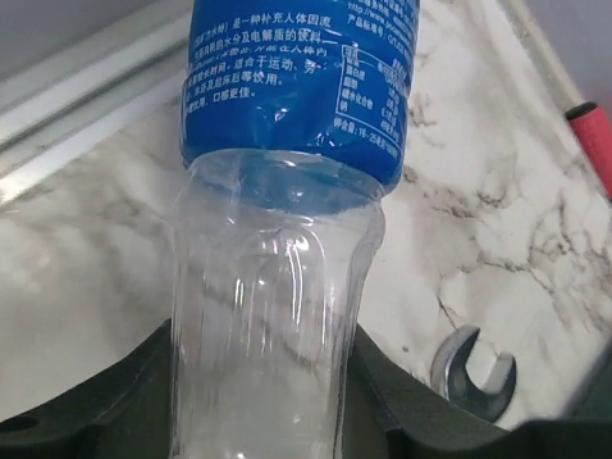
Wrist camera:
(1) Find the distance between the point at 602,430 and the camera. I need it in centimetres. Just the number.
Solution: 3.4
(2) From where this photo was taken, how far away is the point at 553,27 (centimetres)? Just the number.
Solution: 28.5
(3) Which of the two, the point at 535,35 or the point at 67,196, is further from the camera?
Solution: point at 535,35
(4) How far back from the lens is the point at 249,77 (centimetres)? Just the number.
Solution: 11.4
(5) Check which of the point at 420,77 and the point at 347,419 is farther from the camera.
Solution: point at 420,77
